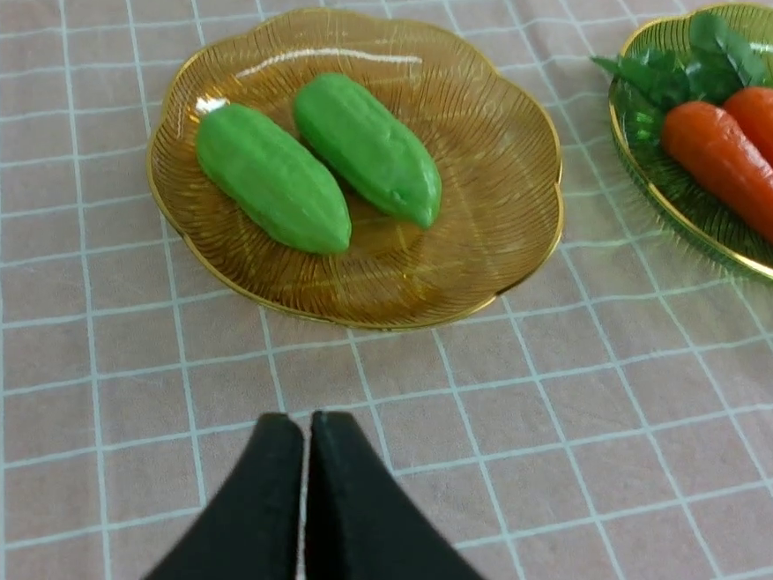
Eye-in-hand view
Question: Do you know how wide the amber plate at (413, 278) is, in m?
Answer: Approx. 0.244m

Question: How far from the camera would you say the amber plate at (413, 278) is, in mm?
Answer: Approx. 467mm

